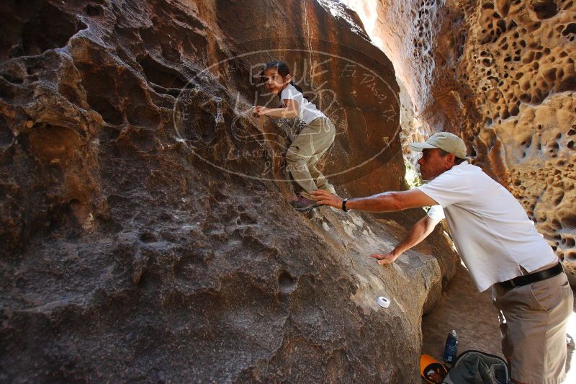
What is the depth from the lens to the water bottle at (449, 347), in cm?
277.5
